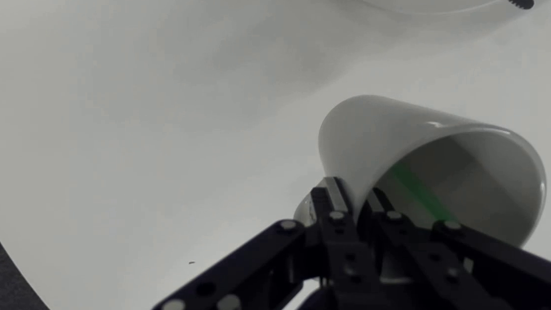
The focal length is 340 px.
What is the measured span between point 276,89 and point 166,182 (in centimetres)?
15.1

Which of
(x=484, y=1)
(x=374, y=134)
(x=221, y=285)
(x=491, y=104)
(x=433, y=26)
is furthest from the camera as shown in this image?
(x=491, y=104)

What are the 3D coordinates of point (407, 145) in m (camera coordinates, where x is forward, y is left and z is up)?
(0.135, -0.053, 0.004)

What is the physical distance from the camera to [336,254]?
0.317 feet

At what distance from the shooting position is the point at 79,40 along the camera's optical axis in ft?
0.979

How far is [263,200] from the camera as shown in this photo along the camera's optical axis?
0.351 meters

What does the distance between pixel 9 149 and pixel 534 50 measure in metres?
0.494

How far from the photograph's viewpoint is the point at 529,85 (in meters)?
0.287

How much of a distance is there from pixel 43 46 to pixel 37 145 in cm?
10.2

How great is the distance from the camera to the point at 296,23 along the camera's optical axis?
0.280 meters

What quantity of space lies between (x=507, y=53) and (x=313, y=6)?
16.4 centimetres

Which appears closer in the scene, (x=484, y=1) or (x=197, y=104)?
(x=484, y=1)

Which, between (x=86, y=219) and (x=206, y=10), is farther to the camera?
(x=86, y=219)

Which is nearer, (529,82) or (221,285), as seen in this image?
(221,285)

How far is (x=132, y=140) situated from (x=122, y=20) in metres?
0.110

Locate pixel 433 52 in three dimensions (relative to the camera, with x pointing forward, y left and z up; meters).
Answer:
(0.282, -0.131, 0.085)

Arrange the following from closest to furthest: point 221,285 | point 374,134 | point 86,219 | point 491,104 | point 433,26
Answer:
1. point 221,285
2. point 374,134
3. point 433,26
4. point 491,104
5. point 86,219

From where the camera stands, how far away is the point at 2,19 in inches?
11.64

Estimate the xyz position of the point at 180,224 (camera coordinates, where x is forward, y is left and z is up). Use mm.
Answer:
(372, 104, -76)

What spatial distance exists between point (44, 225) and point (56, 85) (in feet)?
0.566

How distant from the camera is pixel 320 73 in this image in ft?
0.968

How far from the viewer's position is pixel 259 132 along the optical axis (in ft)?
1.054

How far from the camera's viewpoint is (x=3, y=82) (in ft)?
1.046
